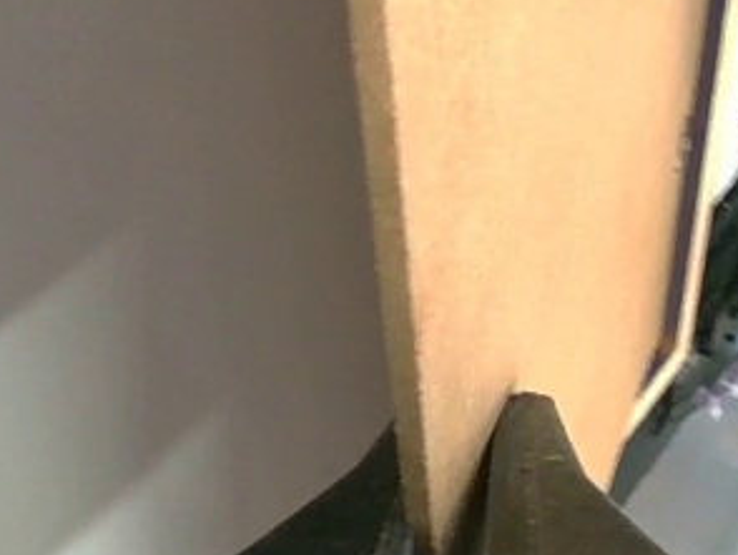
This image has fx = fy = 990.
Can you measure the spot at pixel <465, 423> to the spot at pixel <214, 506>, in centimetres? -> 13.1 centimeters
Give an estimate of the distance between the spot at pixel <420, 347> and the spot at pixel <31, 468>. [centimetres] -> 11.5 centimeters
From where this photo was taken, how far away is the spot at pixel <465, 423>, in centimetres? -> 11.0 centimeters
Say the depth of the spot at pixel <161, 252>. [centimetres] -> 18.9 centimeters
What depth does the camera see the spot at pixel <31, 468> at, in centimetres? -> 18.2 centimeters
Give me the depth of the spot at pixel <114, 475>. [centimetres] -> 20.0 centimeters
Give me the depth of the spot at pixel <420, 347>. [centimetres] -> 9.0 centimeters
